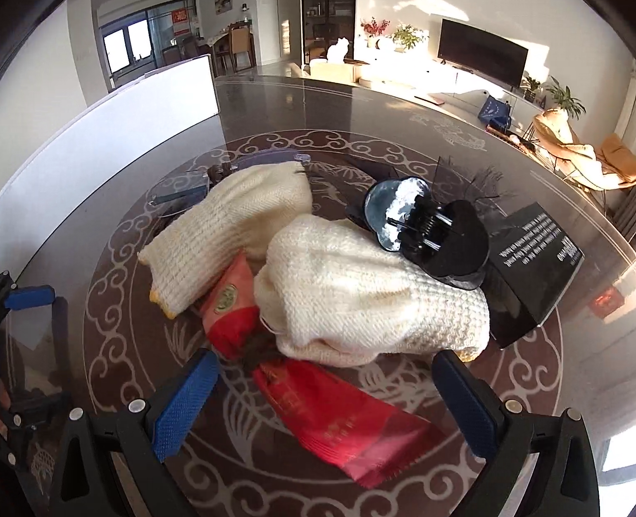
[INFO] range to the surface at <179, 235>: 0.11 metres.
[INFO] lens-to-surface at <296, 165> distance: 0.13 metres.
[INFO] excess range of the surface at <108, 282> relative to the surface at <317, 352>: 0.06 metres.
